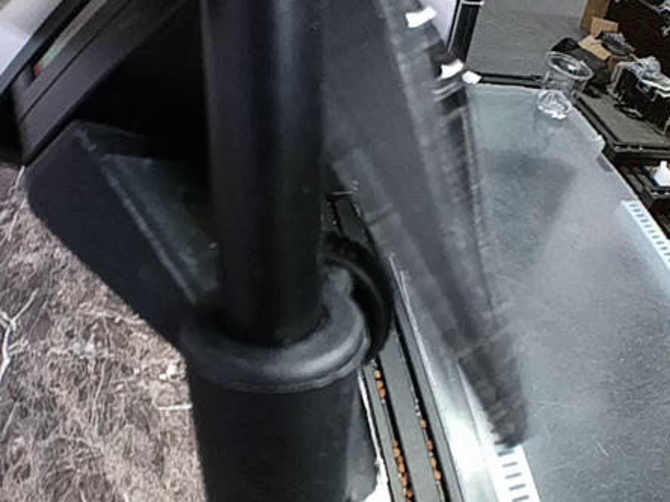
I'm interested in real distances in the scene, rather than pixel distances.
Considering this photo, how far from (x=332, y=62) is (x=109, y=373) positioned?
1.388ft

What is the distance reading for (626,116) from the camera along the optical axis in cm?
267.9

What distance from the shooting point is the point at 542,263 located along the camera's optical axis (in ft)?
1.907

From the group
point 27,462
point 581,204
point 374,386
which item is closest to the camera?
point 27,462

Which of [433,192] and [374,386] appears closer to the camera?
[433,192]

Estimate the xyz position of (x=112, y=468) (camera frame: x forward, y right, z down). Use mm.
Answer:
(358, -171, 174)

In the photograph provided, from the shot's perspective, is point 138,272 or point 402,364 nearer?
point 138,272

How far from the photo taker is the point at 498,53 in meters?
2.755

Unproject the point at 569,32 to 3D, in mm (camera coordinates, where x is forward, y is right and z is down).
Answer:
(3281, 1741, -1547)

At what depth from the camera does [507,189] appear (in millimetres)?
670

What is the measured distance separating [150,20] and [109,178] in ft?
0.082

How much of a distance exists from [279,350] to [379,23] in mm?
41

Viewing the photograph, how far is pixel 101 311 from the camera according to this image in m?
0.457

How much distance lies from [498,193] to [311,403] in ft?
2.146

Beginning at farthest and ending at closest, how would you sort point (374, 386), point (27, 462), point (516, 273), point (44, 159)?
point (516, 273) > point (374, 386) > point (27, 462) > point (44, 159)

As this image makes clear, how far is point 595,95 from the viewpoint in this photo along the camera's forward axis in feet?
9.135

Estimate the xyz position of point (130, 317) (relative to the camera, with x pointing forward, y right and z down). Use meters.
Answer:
(0.459, -0.191, 0.064)

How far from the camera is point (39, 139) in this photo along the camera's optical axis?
7.6 centimetres

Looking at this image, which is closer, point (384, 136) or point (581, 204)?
point (384, 136)

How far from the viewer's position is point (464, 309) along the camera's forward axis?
66mm

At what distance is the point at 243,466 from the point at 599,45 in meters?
3.726

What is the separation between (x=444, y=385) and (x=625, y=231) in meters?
0.393

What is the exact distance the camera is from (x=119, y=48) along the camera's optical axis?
0.070m
